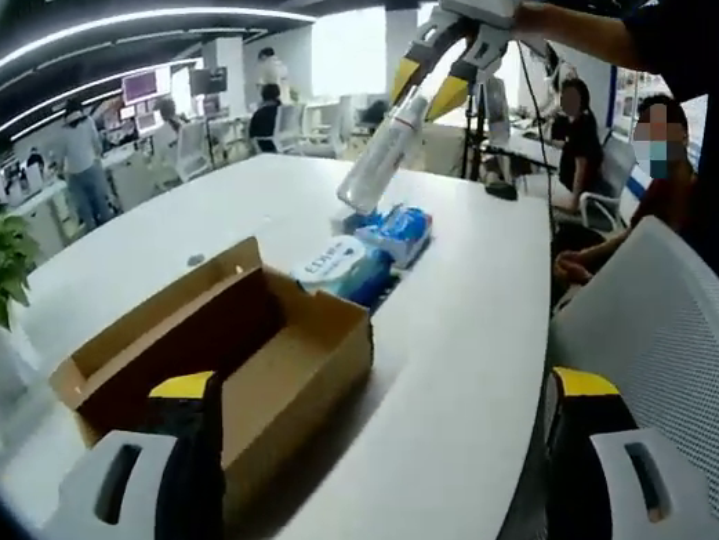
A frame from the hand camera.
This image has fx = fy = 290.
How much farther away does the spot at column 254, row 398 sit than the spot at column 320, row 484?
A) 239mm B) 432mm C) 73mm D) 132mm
C

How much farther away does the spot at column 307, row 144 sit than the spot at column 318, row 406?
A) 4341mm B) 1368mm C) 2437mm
C

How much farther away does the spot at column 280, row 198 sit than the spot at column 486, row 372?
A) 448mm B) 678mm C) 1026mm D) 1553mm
A

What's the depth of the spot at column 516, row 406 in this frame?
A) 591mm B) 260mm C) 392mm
B

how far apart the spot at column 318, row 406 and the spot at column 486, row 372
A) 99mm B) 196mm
B

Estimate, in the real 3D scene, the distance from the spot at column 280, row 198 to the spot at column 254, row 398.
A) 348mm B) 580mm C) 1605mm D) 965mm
B

